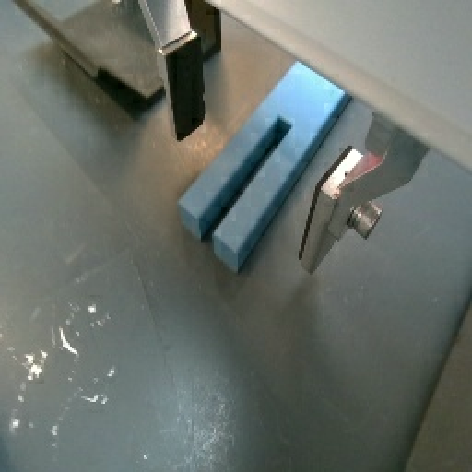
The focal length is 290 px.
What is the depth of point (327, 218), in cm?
11.5
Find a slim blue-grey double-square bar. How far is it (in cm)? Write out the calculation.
Position in the image: (233, 188)
Opposite edges: (229, 142), (294, 184)
Size in pixels = √((294 - 229)² + (184 - 142)²) = 77 px
True size ≈ 4.2 cm
Depth = focal length · true size / size in pixels = 290 · 4.2 / 77 = 15.8 cm
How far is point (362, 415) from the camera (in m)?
0.120
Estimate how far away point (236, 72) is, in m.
0.222
